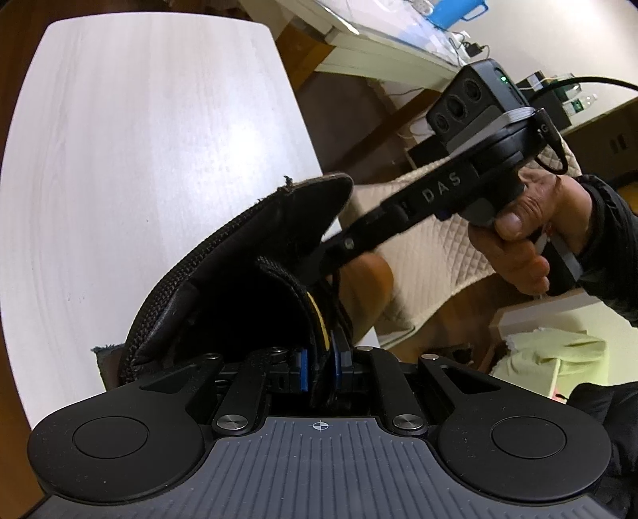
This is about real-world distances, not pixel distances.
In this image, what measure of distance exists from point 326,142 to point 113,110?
1.268 m

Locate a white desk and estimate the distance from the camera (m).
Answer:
[398, 43], 0.521 m

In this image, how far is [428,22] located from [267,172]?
112.4cm

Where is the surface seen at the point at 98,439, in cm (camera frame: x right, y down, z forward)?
(-5.2, 4.1, 4.7)

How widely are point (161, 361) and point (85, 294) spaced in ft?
0.556

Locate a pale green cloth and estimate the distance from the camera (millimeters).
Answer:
(558,351), 1180 millimeters

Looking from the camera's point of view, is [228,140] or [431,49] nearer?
[228,140]

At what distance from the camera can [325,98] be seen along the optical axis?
150.0 centimetres

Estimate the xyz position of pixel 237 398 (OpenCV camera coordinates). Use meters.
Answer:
(-0.021, 0.035, 0.070)

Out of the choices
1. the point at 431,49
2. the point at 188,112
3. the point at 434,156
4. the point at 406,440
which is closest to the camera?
the point at 406,440

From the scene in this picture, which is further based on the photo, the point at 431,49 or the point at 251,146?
the point at 431,49

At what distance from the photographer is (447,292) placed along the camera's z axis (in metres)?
0.884

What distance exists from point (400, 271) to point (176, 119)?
2.159 ft

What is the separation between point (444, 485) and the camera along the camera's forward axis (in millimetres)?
42

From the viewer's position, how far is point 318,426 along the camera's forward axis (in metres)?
0.062

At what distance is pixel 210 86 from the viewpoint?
0.312m

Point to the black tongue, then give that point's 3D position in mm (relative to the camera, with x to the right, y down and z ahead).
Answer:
(247,255), at (-27, -3, 115)

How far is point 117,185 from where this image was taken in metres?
0.234

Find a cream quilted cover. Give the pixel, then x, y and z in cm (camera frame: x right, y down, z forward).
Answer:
[438,248], at (40.1, -5.3, 93.2)

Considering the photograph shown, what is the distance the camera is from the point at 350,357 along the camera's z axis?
0.335 feet

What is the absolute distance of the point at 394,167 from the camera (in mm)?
1628

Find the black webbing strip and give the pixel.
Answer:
(293, 288)
